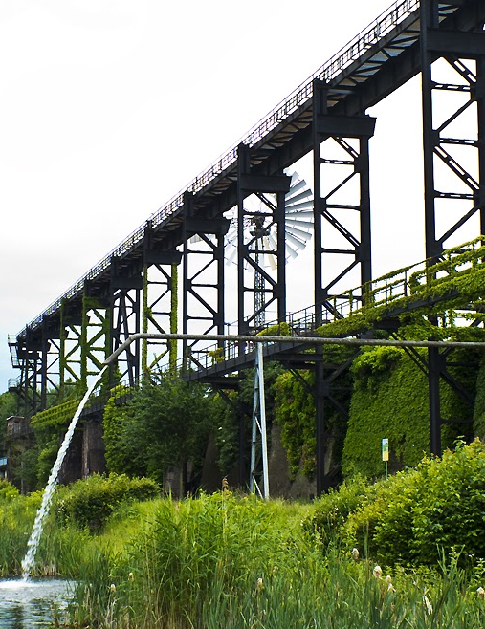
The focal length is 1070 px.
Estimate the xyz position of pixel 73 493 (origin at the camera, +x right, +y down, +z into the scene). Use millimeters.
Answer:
(-5229, 5539, 32819)

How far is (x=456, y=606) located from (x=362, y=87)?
3260 centimetres

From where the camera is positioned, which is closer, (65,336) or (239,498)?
(239,498)

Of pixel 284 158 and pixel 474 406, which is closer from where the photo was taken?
pixel 474 406

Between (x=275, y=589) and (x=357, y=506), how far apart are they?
8.11 metres

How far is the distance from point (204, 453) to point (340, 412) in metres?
11.6

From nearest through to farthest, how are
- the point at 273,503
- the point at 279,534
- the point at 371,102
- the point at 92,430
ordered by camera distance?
the point at 279,534 < the point at 273,503 < the point at 371,102 < the point at 92,430

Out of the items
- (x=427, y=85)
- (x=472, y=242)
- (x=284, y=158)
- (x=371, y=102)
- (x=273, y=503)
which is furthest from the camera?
(x=284, y=158)

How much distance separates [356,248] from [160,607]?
28199 millimetres

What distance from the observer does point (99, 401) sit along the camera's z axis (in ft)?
201

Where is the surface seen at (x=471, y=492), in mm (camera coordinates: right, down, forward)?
(3218, 2514, 15155)

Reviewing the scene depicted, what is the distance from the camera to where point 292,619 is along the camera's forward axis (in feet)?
31.5

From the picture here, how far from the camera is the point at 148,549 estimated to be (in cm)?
1269

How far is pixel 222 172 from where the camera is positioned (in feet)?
160

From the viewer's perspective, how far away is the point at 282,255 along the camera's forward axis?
155 ft

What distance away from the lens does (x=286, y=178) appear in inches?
1869

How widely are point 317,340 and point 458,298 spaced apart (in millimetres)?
5654

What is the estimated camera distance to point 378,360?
112 ft

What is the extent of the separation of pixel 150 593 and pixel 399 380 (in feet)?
70.4

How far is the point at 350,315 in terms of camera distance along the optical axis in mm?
32321

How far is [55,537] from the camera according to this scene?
2294cm

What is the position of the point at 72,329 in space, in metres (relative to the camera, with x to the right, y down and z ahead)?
(-12.53, 1.09, 78.62)

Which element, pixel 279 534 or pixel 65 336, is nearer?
pixel 279 534
